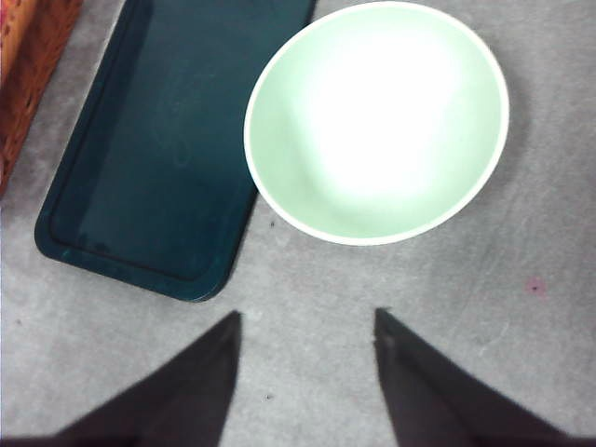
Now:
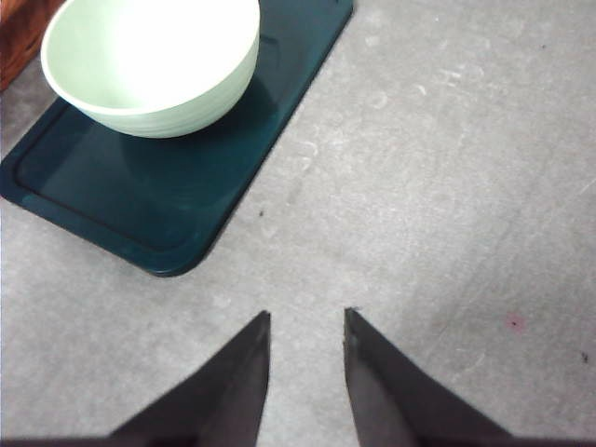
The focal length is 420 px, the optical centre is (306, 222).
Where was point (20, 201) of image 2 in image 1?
[61, 257]
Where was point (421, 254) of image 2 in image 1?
[432, 235]
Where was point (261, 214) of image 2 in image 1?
[272, 224]
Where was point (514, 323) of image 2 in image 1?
[535, 288]
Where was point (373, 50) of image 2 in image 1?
hidden
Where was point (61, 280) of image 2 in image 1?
[115, 320]
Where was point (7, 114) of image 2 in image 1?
[29, 173]
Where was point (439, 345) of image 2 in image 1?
[462, 323]
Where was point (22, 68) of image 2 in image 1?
[28, 126]
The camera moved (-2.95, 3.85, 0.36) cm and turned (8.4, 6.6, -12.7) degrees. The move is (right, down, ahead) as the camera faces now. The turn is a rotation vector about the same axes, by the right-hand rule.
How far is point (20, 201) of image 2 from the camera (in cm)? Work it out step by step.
In image 1: (61, 257)
Lens distortion: small
Without the rotation = (61, 257) rotated by (-8.4, -6.6, 12.7) degrees = (-22, 259)
Parallax in y = 259 - 201 = 58 px
Pixels from centre = 259 - 222 = 37 px
Depth = (focal length × move down - pixels from centre × move ahead) / parallax = (420 × 3.85 - 37 × 0.36) / 58 = (1617 - 13.32) / 58 = 1603.68 / 58 = 27.6 cm
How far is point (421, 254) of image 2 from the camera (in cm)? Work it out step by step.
In image 1: (432, 235)
Lens distortion: small
Without the rotation = (432, 235) rotated by (-8.4, -6.6, 12.7) degrees = (370, 318)
Parallax in y = 318 - 254 = 64 px
Pixels from centre = 318 - 222 = 96 px
Depth = (focal length × move down - pixels from centre × move ahead) / parallax = (420 × 3.85 - 96 × 0.36) / 64 = (1617 - 34.56) / 64 = 1582.44 / 64 = 24.7 cm
